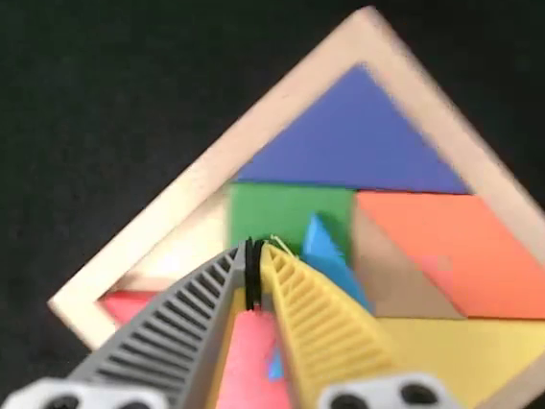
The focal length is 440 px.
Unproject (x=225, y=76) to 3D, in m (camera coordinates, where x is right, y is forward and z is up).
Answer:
(-0.014, 0.129, 0.038)

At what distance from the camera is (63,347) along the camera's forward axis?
141 mm

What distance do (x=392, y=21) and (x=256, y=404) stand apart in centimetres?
12.1

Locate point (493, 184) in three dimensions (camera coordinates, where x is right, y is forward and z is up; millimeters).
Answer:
(63, 124, 6)

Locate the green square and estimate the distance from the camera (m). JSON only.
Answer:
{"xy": [284, 213], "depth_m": 0.128}

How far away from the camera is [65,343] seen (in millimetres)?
141

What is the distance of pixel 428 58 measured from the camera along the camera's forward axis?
0.413 ft

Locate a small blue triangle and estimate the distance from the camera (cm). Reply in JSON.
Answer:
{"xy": [321, 242], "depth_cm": 12.4}

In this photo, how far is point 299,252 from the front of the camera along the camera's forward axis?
0.423 feet

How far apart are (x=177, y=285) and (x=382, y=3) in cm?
9.7

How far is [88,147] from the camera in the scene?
0.133 m

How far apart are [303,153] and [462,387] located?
0.274 ft

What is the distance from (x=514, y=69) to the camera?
0.411ft

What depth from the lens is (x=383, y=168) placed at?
4.92 inches

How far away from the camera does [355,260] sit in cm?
12.9

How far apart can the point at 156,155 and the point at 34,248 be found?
4.9 centimetres
